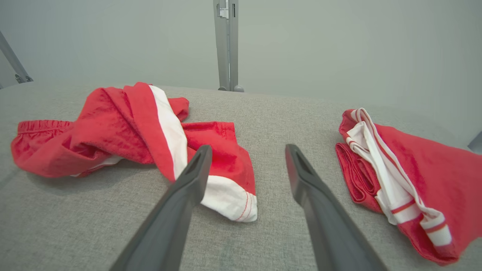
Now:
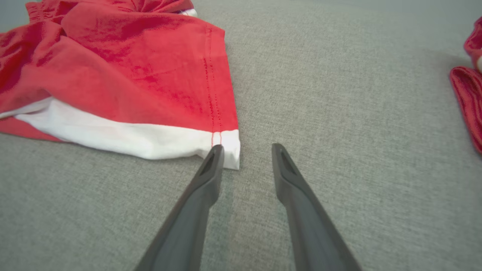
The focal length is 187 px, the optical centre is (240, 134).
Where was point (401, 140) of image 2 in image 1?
hidden
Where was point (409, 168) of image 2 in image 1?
hidden
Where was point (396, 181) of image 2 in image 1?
[303, 232]
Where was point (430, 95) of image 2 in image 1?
[323, 165]
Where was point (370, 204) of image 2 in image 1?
[288, 252]
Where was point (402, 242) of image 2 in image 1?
out of view
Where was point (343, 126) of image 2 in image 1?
[268, 196]
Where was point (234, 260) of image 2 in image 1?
out of view
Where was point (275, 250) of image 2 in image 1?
out of view
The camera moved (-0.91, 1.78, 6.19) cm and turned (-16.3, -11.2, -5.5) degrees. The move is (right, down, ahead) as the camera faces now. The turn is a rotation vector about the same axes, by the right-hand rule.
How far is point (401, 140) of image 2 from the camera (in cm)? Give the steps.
In image 1: hidden, so can't triangulate
Depth ≈ 11.9 cm
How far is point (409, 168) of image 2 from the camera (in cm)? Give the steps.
In image 1: hidden, so can't triangulate
Depth ≈ 10.9 cm
